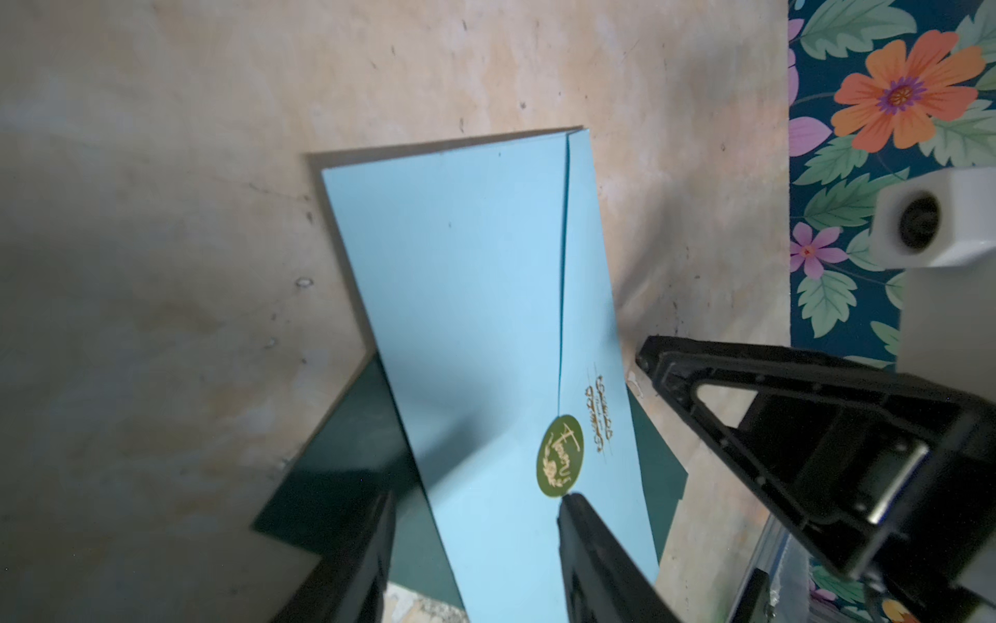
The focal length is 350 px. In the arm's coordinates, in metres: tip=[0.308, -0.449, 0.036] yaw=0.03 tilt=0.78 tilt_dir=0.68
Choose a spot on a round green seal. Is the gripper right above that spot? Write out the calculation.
Round green seal: pixel (562, 448)
Going straight down, the gripper lands at: (451, 486)
Error right in the picture ≈ 0.052 m
Error up in the picture ≈ -0.003 m
Picture right, in the arm's axes = (cos(yaw), sin(yaw)) = (cos(0.03), sin(0.03)) = (1.000, 0.030)
Picture up, in the arm's axes = (-sin(yaw), cos(yaw)) = (-0.030, 1.000)
Move = error right · picture right + error up · picture up = 0.052 · (1.000, 0.030) + (-0.003) · (-0.030, 1.000) = (0.052, -0.001) m
New position = tip + move = (0.308, -0.449) + (0.052, -0.001) = (0.360, -0.450) m
Length of the move = √(0.052² + (-0.001)²) = 0.052 m
Lined up (within 0.02 m)? 0.052 ≥ 0.02, so no
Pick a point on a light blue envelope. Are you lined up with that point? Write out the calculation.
Light blue envelope: pixel (472, 230)
Going straight down, the gripper lands at: (451, 486)
Error right in the picture ≈ 0.006 m
Error up in the picture ≈ 0.074 m
Picture right, in the arm's axes = (cos(yaw), sin(yaw)) = (cos(0.03), sin(0.03)) = (1.000, 0.030)
Picture up, in the arm's axes = (-sin(yaw), cos(yaw)) = (-0.030, 1.000)
Move = error right · picture right + error up · picture up = 0.006 · (1.000, 0.030) + 0.074 · (-0.030, 1.000) = (0.004, 0.074) m
New position = tip + move = (0.308, -0.449) + (0.004, 0.074) = (0.312, -0.375) m
Length of the move = √(0.004² + 0.074²) = 0.074 m
Lined up (within 0.02 m)? 0.074 ≥ 0.02, so no
